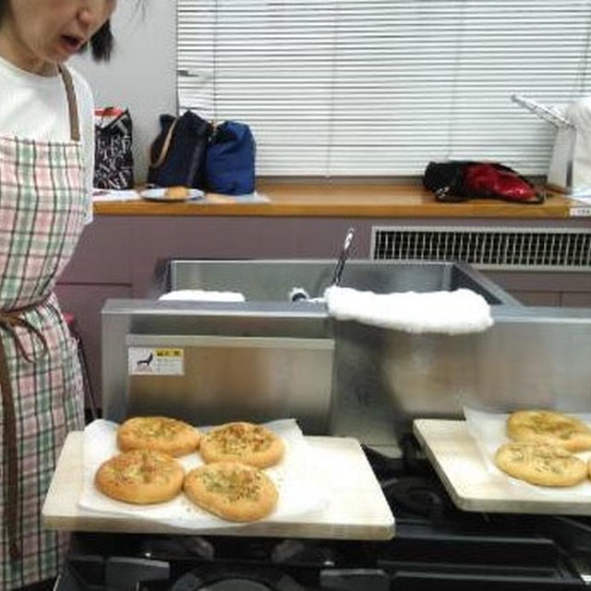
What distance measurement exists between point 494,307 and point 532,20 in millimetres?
1960

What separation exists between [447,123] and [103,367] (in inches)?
83.5

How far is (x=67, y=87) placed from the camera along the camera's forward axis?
1187 millimetres

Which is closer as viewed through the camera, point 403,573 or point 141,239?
point 403,573

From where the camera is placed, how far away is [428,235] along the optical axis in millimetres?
2422

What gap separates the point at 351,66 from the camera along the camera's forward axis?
2.68 meters

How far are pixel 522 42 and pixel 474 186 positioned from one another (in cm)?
67

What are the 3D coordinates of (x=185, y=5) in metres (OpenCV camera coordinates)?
(-0.43, -1.14, 2.61)

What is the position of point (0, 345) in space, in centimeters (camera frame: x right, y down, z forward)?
(-47, 8, 105)

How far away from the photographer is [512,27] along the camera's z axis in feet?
8.64

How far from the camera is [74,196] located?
1.12 m

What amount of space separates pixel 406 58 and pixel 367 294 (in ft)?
6.19

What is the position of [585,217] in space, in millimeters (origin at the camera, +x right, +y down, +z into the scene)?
(1047, -281, 2404)

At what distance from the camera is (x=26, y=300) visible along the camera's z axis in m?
1.09

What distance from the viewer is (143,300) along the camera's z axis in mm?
1083

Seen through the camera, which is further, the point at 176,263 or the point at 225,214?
the point at 225,214

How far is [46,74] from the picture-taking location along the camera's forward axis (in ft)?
3.76

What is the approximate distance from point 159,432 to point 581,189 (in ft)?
7.24

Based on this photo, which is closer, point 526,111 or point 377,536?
point 377,536

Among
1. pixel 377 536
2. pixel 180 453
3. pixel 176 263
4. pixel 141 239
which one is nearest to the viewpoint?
pixel 377 536

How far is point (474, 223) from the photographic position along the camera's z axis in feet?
7.86

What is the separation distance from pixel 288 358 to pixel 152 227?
1438mm

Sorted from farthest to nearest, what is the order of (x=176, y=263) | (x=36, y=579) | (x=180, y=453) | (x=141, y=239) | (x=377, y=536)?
1. (x=141, y=239)
2. (x=176, y=263)
3. (x=36, y=579)
4. (x=180, y=453)
5. (x=377, y=536)
